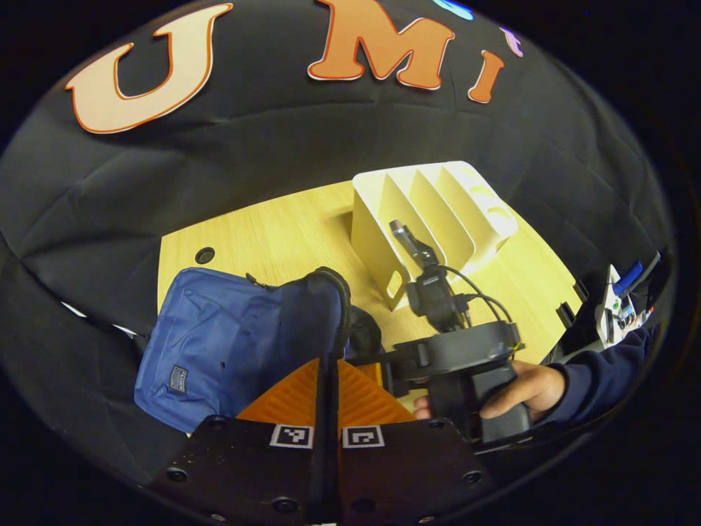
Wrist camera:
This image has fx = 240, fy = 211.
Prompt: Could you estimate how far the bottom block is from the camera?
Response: not in view

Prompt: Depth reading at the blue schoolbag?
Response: 29.7 centimeters

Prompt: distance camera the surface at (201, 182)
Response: 45.1 centimeters

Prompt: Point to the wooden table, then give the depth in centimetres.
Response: (286, 234), 57.7 centimeters

